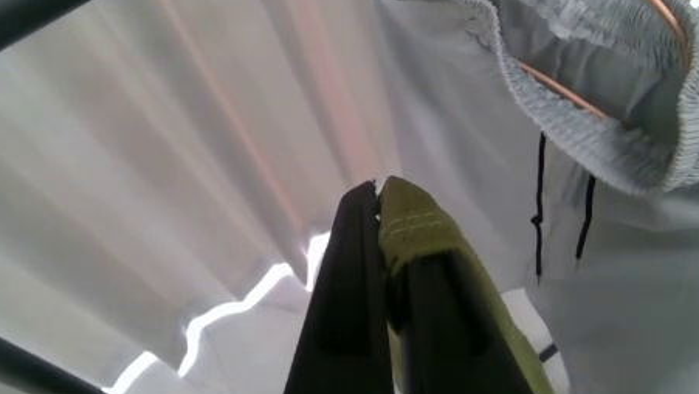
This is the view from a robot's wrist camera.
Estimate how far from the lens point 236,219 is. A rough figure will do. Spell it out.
One thousand two hundred thirty millimetres.
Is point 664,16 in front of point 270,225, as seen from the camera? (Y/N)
Y.
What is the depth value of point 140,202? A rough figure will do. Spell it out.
One thousand fifty-two millimetres.
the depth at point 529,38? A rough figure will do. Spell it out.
Three hundred fifty-two millimetres.
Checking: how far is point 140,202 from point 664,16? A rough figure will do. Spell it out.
Nine hundred ninety-two millimetres.
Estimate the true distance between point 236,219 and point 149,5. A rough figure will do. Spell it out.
Five hundred forty-three millimetres.
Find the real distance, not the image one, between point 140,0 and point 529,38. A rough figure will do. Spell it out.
Six hundred ninety-eight millimetres.
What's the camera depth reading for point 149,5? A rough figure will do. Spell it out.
Eight hundred forty millimetres.
